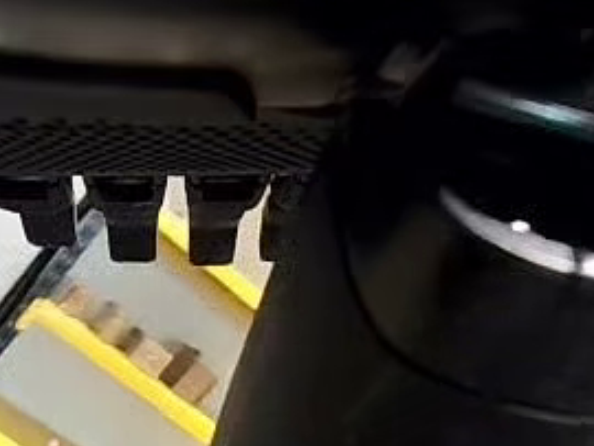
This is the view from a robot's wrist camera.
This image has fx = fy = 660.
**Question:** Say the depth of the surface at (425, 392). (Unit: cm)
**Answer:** approx. 6.3 cm

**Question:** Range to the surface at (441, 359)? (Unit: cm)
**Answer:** approx. 6.2 cm

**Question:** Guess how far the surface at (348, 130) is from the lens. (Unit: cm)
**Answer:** approx. 6.4 cm

